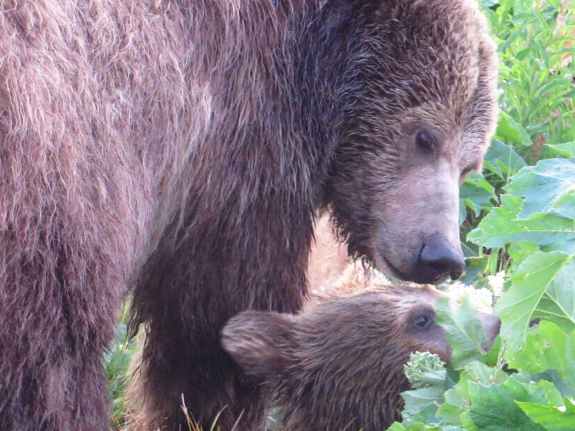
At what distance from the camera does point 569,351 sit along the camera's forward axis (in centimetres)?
548

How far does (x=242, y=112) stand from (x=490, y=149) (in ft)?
10.7

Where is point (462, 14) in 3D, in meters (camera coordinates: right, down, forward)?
(0.64, -0.74, 8.53)

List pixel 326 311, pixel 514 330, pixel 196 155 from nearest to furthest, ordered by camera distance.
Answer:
1. pixel 514 330
2. pixel 196 155
3. pixel 326 311

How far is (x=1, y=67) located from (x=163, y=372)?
3.16m

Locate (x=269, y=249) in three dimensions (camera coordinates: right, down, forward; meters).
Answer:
(-0.06, 0.11, 7.84)

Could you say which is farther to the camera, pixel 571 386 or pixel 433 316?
pixel 433 316

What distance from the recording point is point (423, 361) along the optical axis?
636 centimetres

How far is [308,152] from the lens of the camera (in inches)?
314

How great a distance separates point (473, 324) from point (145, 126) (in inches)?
42.9

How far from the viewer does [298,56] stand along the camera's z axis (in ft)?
25.9

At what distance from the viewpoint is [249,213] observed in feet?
24.9

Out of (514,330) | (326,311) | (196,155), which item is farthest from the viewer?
(326,311)

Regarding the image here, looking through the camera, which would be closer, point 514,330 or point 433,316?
point 514,330

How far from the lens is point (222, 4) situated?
23.9ft

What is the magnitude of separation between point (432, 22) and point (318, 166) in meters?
0.72

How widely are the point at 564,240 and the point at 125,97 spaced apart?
1771 millimetres

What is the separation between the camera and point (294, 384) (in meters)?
8.29

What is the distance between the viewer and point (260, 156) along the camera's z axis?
7542mm

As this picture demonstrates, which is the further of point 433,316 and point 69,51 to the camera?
point 433,316

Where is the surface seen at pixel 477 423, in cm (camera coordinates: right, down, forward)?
(42, 46, 513)

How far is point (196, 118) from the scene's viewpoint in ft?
23.0

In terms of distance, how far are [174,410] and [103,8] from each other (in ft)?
8.10
